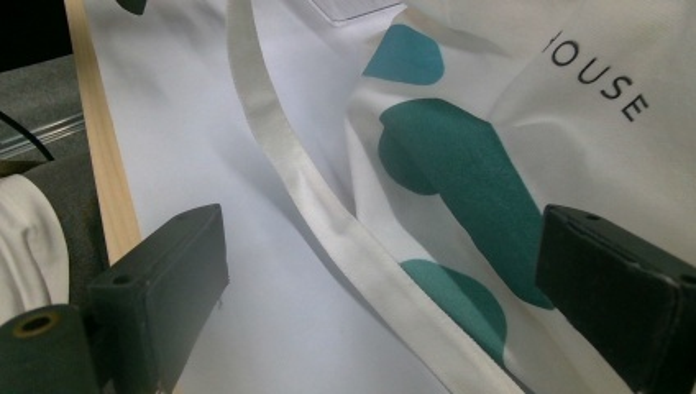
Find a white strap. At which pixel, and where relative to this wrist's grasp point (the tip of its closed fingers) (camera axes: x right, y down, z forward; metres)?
(329, 222), offset (-0.019, 0.007, 0.079)

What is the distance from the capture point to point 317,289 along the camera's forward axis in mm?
188

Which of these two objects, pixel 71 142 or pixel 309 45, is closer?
pixel 309 45

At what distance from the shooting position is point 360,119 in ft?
0.640

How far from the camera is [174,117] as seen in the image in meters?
0.264

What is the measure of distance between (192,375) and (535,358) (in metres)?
0.158

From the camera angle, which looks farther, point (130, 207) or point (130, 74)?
point (130, 74)

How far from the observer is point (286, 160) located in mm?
200

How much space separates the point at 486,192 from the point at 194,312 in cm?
11.7

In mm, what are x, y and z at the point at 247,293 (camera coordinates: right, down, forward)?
(-53, 51, 188)

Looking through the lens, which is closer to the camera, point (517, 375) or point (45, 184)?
point (517, 375)

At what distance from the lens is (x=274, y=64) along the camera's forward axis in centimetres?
29.5

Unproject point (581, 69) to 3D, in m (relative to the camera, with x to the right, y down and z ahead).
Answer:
(0.088, -0.047, 0.132)

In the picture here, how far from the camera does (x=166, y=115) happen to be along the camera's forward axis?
266 millimetres

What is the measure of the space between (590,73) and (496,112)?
0.036 meters

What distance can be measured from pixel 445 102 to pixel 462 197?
1.83 inches

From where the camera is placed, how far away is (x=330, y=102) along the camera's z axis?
0.879 feet

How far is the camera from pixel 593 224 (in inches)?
3.08

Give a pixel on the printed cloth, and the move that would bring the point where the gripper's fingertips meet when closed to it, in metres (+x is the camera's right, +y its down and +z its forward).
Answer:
[493,123], offset (0.054, -0.038, 0.040)
